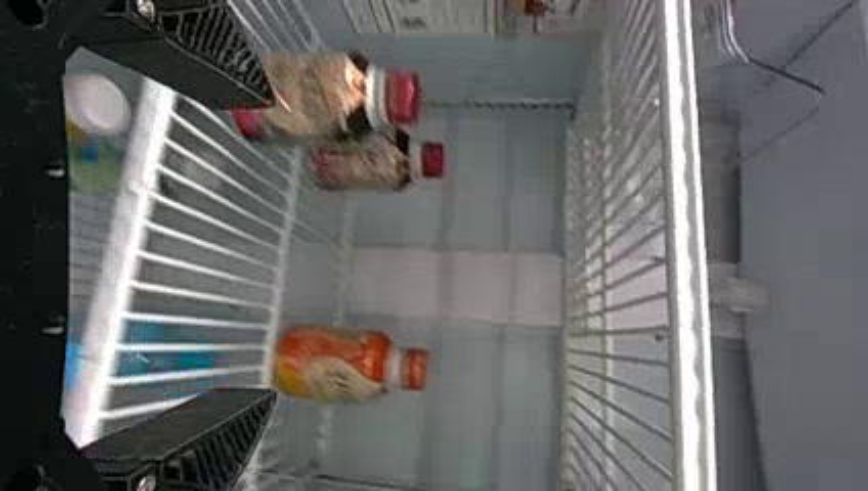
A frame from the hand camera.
Hey, how wide's the orange-capped bottle?
a) 2.9 cm b) 6.1 cm c) 1.4 cm
b

Quick question, how long is the orange-capped bottle?
a) 5.2 cm b) 8.2 cm c) 13.0 cm
c

what depth is the orange-capped bottle at
a) 37.3 cm b) 20.7 cm c) 67.2 cm
a

